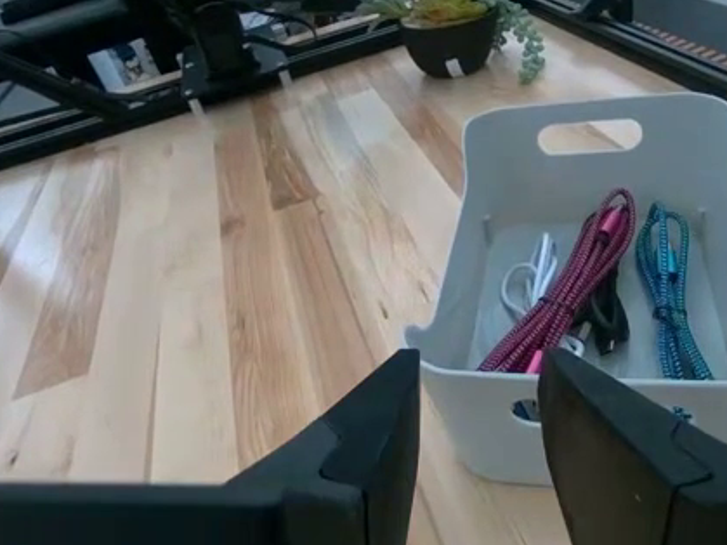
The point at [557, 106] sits 308 millimetres from the camera.
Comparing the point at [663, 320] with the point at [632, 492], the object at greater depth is the point at [663, 320].
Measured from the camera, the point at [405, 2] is 562 millimetres away.
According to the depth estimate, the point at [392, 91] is 588 millimetres from the camera.
